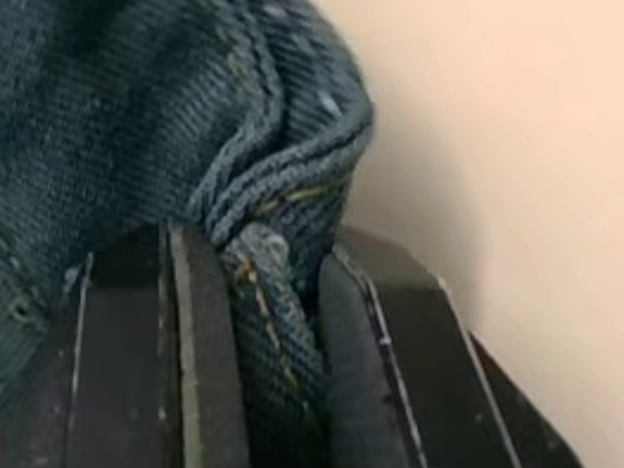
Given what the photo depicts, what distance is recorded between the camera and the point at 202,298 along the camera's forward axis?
7.5cm

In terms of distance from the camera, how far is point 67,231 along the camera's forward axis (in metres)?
0.097

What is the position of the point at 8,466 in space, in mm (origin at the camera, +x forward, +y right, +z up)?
(62, -21, -16)

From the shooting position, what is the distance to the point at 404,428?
0.066m

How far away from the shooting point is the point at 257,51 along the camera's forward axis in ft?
0.310

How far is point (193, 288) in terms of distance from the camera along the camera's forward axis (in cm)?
7.6

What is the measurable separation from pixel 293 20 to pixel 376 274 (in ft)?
0.102

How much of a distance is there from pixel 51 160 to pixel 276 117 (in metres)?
0.025

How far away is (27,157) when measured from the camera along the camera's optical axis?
3.84 inches

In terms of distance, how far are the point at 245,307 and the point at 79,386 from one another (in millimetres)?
20

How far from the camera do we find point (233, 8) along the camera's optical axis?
9.5cm

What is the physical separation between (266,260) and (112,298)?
0.017 m

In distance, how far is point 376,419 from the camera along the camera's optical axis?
0.069 metres

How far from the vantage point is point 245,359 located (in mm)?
80

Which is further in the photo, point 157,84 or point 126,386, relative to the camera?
point 157,84

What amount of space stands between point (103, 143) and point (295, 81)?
0.021 meters

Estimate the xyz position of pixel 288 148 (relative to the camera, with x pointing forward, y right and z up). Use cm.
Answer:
(9.1, -0.2, 0.8)

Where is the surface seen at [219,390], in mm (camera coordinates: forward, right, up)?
(66, -7, -11)
